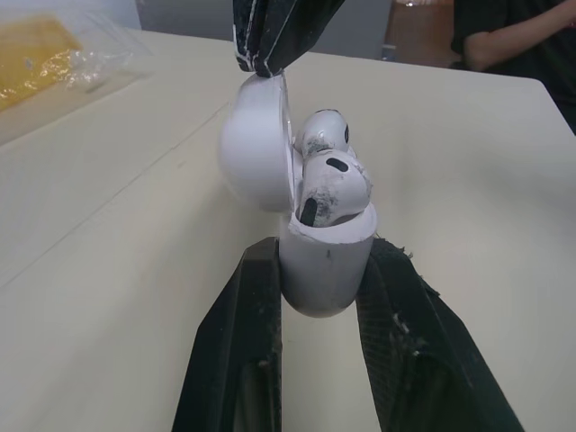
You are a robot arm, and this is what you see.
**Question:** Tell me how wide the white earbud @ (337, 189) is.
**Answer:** Roughly 1.3 cm.

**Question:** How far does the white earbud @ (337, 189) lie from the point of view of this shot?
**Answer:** About 6.5 cm from the camera.

